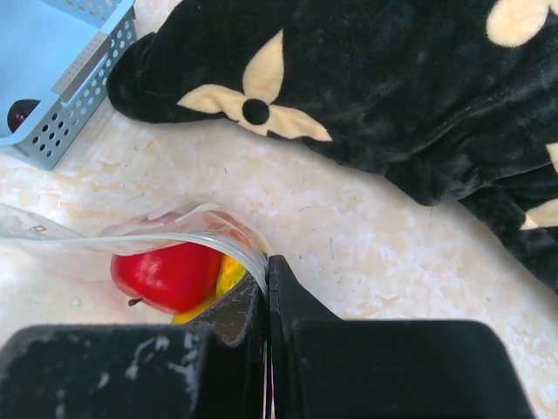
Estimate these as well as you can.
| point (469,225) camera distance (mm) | 432 |
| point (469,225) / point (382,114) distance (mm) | 213 |
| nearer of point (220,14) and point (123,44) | point (220,14) |
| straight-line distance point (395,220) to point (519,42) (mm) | 214 |
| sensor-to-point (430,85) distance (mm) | 290 |
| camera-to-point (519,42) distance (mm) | 266 |
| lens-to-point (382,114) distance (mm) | 321 |
